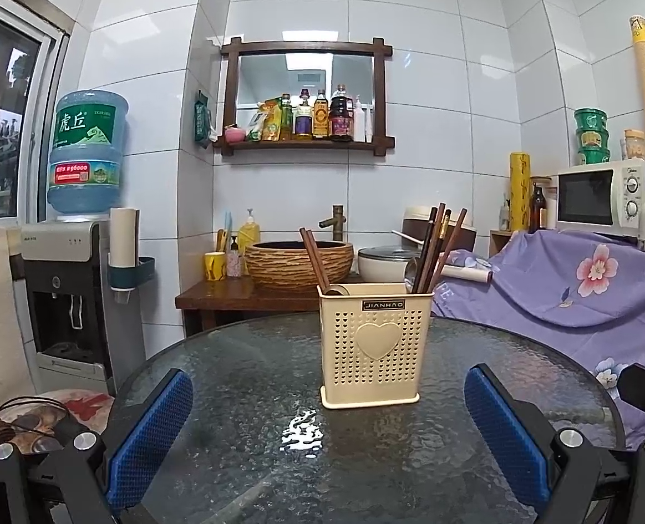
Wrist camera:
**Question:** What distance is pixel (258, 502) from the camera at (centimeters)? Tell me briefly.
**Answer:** Maybe 24.9 cm.

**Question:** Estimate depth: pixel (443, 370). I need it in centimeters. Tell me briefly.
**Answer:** 52.5 cm from the camera.

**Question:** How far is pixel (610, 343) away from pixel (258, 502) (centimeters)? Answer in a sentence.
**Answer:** That's roughly 87.5 cm.

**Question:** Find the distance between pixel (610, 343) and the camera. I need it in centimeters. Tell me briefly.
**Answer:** Depth: 61.8 cm.

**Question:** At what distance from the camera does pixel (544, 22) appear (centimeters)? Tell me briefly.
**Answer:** Depth: 103.1 cm.

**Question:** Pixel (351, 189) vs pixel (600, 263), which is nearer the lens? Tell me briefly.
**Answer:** Going with pixel (600, 263).

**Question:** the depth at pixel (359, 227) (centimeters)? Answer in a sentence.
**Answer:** It's roughly 147.5 cm from the lens.

